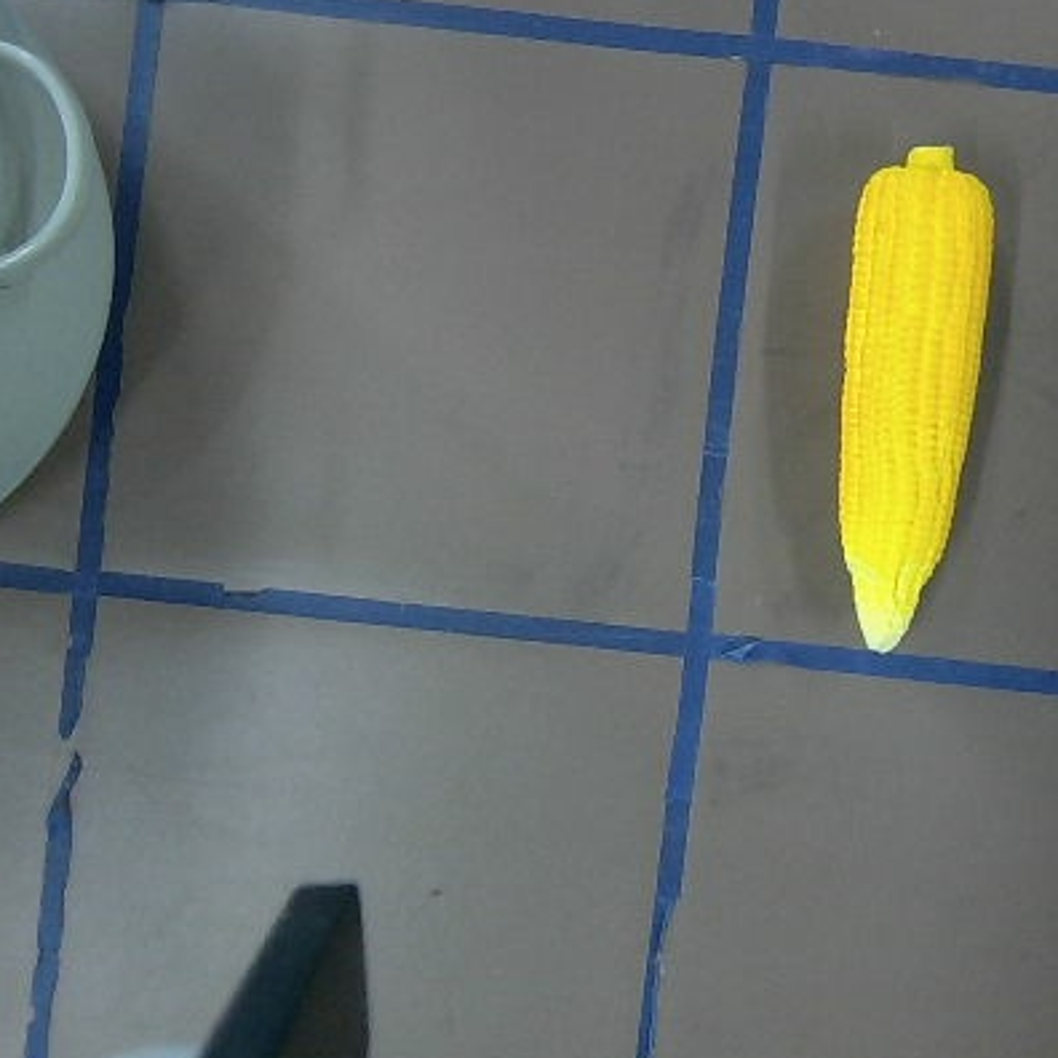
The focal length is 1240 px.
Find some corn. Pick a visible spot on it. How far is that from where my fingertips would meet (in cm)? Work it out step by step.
Where the fingertips would meet: at (733, 907), depth ≈ 16.0 cm
Corn: at (923, 217), depth ≈ 45.1 cm
Forward = object depth - fingertip depth = 45.1 - 16.0 = 29.1 cm
Right of the fingertips ≈ 9.1 cm
Down from the fingertips ≈ -14.6 cm
Distance = √(forward² + right² + down²) = √(29.1² + 9.1² + (-14.6)²) = 33.8 cm
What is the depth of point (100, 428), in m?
0.496
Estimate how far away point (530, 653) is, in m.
0.499
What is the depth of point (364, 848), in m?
0.501
